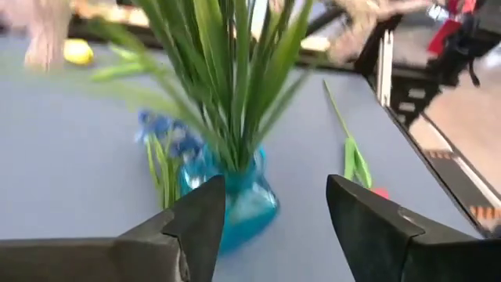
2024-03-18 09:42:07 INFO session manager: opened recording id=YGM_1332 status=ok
State the gripper-frame displacement from the fingertips to the vase at pixel <234, 195>. No need to be exact. Use a full sentence.
Answer: For the tool tip to get to the vase at pixel <234, 195>, move it 2cm to the left, 5cm down and 7cm forward.
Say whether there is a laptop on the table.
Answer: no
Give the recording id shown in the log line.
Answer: YGM_1332
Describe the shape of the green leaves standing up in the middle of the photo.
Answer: long, narrow and pointed
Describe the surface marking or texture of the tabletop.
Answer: plain, smooth grey
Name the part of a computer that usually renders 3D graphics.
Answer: the graphics card (GPU)
